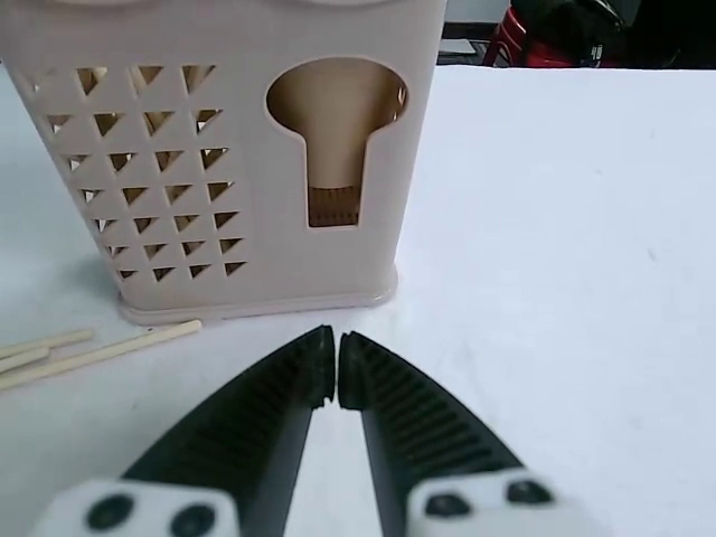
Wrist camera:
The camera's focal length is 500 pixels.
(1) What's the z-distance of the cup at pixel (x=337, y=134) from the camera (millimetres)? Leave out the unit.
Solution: 186
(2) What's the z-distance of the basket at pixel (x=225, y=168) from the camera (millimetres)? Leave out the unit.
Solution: 186
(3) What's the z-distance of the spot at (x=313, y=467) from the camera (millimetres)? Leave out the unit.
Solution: 207
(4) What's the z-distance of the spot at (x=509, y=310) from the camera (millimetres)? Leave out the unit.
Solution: 267
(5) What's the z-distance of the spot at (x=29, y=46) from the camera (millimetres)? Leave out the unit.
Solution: 145
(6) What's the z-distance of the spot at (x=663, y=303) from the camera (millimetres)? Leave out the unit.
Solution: 277
